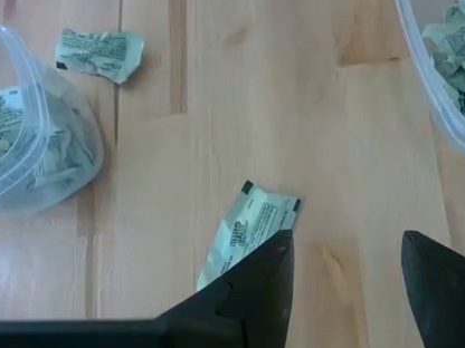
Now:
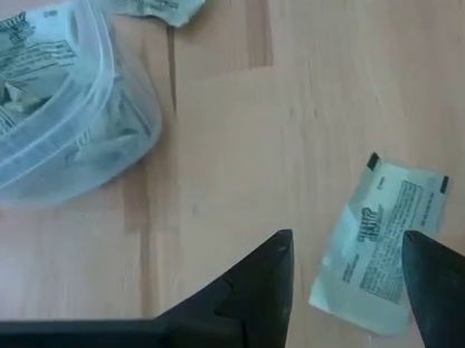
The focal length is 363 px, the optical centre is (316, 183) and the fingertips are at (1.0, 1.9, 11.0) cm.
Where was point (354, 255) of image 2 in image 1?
[229, 256]
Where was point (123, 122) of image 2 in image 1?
[72, 157]
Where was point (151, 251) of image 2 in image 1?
[94, 249]
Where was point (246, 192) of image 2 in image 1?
[161, 208]
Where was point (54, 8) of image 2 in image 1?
[15, 88]
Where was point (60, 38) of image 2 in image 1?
[20, 107]
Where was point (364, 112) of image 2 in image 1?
[247, 149]
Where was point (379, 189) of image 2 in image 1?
[248, 208]
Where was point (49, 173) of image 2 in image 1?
[19, 194]
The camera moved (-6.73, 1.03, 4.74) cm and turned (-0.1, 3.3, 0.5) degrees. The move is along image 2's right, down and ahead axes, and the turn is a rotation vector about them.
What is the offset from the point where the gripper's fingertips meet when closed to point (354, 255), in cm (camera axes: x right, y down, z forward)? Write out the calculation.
Match in image 1: (229, 256)
Lens distortion: small
With the camera's turn undone = (229, 256) rotated by (0.1, -3.3, -0.5) degrees = (207, 257)
Shift in x = 207 - 354 = -147 px
Pixels from centre = 207 - 316 = -109 px
Depth = (focal length · move right - pixels from centre · move ahead) / shift = (363 · (-6.73) - (-109) · 4.74) / (-147) = (-2442.99 - (-516.66)) / (-147) = -1926.33 / (-147) = 13.1 cm
Right of the camera = (x - centre x) · depth / focal length = (354 - 316) · 13.1 / 363 = 1.4 cm
Down from the camera = (y - centre y) · depth / focal length = (255 - 183) · 13.1 / 363 = 2.6 cm
From the fingertips = (right, down, depth) - fingertips = (1.4, 2.6, 13.1) - (1.0, 1.9, 11.0) = (0.4, 0.7, 2.1) cm
Between the fingers? no
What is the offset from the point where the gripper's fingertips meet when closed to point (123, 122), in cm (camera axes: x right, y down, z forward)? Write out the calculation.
Match in image 1: (72, 157)
Lens distortion: small
With the camera's turn undone = (72, 157) rotated by (0.1, -3.3, -0.5) degrees = (40, 158)
Shift in x = 40 - 123 = -83 px
Pixels from centre = 40 - 316 = -276 px
Depth = (focal length · move right - pixels from centre · move ahead) / shift = (363 · (-6.73) - (-276) · 4.74) / (-83) = (-2442.99 - (-1308.24)) / (-83) = -1134.75 / (-83) = 13.7 cm
Right of the camera = (x - centre x) · depth / focal length = (123 - 316) · 13.7 / 363 = -7.3 cm
Down from the camera = (y - centre y) · depth / focal length = (122 - 183) · 13.7 / 363 = -2.3 cm
From the fingertips = (right, down, depth) - fingertips = (-7.3, -2.3, 13.7) - (1.0, 1.9, 11.0) = (-8.3, -4.2, 2.7) cm
Between the fingers? no
